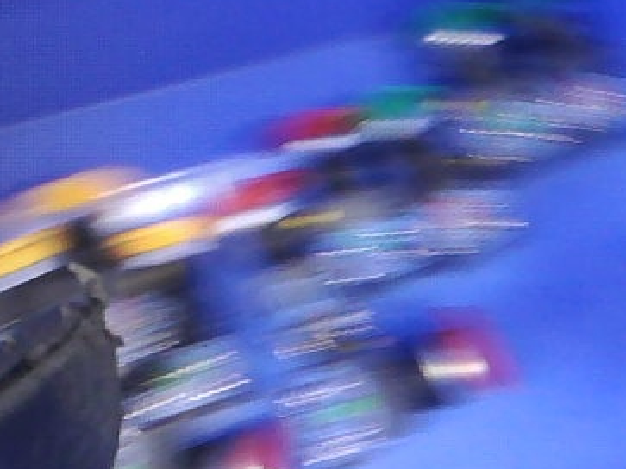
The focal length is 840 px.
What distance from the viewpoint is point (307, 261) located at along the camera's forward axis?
1.115ft

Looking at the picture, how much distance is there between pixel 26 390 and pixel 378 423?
0.250 meters

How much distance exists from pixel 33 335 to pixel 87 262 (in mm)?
258

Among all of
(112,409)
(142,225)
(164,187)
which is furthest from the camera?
(164,187)

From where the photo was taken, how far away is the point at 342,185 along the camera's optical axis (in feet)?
1.155

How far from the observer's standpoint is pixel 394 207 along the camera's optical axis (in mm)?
345

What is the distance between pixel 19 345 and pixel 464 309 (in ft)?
0.930

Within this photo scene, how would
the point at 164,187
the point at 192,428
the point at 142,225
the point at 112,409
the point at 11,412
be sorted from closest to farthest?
1. the point at 11,412
2. the point at 112,409
3. the point at 192,428
4. the point at 142,225
5. the point at 164,187

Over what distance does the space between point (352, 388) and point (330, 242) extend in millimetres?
57

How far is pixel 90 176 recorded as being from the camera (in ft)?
1.205

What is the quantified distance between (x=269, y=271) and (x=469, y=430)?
10.2cm

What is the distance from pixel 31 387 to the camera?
0.085 meters

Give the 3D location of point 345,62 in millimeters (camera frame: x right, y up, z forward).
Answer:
(15, 81, 395)

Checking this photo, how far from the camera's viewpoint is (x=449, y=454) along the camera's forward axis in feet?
1.114

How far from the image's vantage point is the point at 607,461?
335mm

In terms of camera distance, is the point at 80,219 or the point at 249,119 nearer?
the point at 80,219

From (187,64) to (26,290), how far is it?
11.7cm

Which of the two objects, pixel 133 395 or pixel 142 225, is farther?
pixel 142 225

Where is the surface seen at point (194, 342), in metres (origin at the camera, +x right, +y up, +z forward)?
(-0.045, -0.041, 0.336)

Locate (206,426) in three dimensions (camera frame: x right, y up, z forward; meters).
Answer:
(-0.039, -0.071, 0.330)

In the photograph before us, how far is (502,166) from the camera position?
34.9cm

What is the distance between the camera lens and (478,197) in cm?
34.5

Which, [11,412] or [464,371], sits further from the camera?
[464,371]
